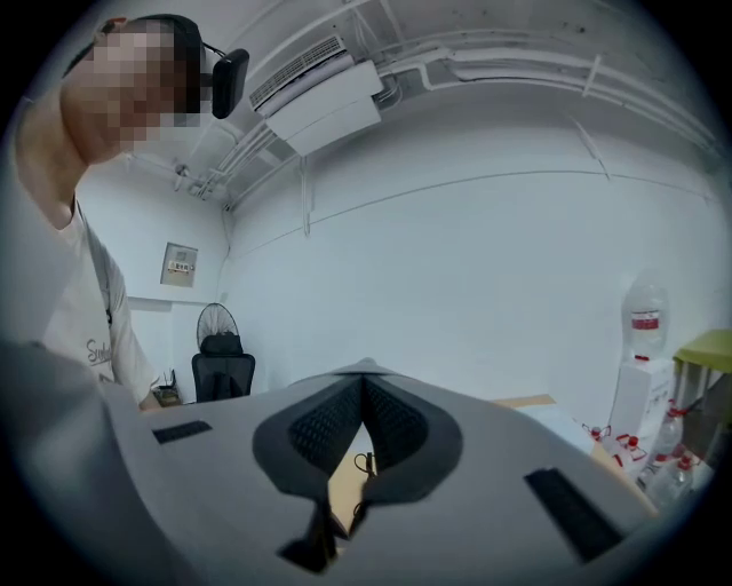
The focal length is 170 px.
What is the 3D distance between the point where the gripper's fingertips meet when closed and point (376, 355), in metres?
1.065

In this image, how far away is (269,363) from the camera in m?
1.542

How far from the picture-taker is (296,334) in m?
1.409

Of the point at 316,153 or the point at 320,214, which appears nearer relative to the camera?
the point at 320,214

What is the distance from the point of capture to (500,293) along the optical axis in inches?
32.77

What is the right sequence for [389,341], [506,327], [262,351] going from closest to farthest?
[506,327]
[389,341]
[262,351]

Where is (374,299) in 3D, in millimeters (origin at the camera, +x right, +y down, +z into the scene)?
(44, 72, 1151)

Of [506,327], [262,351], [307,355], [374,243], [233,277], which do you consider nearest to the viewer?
[506,327]

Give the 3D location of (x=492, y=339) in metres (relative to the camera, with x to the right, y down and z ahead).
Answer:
(0.696, 0.285, 0.823)

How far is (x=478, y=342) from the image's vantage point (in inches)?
33.61

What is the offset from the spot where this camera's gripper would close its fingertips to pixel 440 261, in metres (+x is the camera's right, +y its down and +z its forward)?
(0.450, -0.218, 0.890)

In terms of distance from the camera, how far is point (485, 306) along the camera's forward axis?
86.2cm

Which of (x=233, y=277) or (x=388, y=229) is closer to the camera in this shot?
(x=388, y=229)

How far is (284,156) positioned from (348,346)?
2.304 meters

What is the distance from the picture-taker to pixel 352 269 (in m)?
1.246

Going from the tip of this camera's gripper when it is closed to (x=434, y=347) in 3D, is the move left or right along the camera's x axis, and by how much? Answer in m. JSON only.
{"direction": "right", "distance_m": 0.398}

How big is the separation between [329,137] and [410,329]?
169.9 cm

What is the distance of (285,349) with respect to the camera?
4.772 ft

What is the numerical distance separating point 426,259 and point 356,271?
0.492 m

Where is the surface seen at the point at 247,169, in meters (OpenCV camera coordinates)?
(-1.602, -1.579, 1.744)

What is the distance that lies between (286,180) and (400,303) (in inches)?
79.27

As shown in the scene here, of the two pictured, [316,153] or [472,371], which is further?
[316,153]

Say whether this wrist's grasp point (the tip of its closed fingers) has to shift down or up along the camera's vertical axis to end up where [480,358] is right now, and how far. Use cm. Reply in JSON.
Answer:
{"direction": "down", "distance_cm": 34.5}

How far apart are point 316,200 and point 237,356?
1537 millimetres

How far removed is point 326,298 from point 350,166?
1.219 meters

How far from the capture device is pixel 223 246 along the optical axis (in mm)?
2205

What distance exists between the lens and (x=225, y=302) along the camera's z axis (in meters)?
2.098
